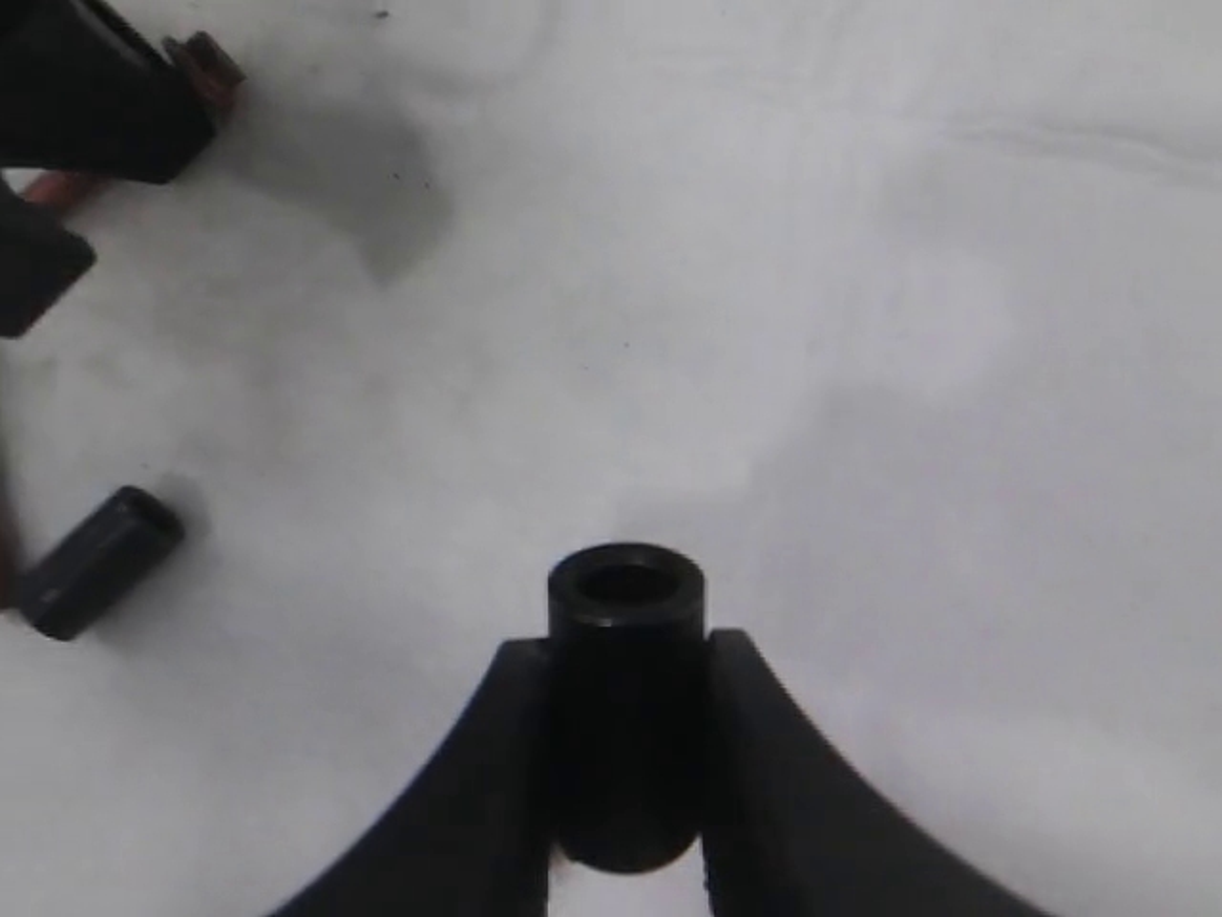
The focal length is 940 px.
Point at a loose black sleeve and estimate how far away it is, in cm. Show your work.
Position in the image: (98, 560)
Endpoints: (71, 534), (125, 593)
Span in the image = sqrt((125 - 71)^2 + (593 - 534)^2) = 80 px
Actual span: about 1.8 cm
Depth = focal length * actual span / span in the image = 940 * 1.8 / 80 = 21.1 cm
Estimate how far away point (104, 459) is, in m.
0.22
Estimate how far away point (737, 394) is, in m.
0.22
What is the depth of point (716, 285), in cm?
22.1
